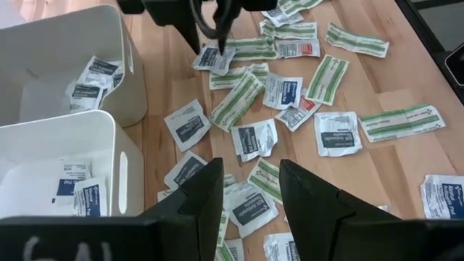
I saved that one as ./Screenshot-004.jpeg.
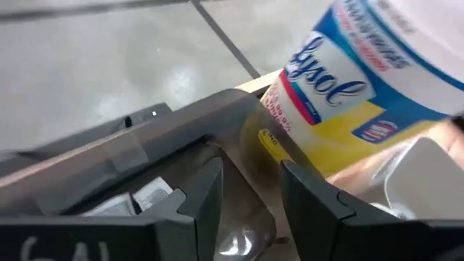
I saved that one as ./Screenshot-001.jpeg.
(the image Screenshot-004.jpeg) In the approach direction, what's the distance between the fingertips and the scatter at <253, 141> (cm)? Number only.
16.8

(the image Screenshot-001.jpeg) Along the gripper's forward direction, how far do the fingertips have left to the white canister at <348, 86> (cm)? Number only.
4.2

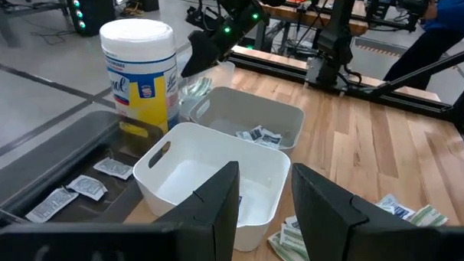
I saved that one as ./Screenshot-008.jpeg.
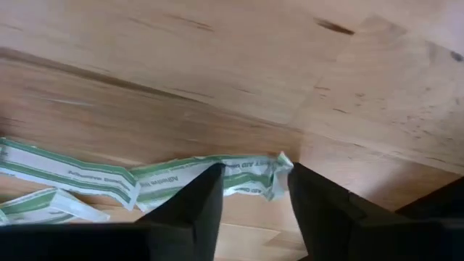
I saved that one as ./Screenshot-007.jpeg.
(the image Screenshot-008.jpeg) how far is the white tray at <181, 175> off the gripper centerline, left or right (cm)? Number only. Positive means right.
-12.2

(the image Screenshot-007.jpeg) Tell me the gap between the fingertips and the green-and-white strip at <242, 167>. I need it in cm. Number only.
1.2

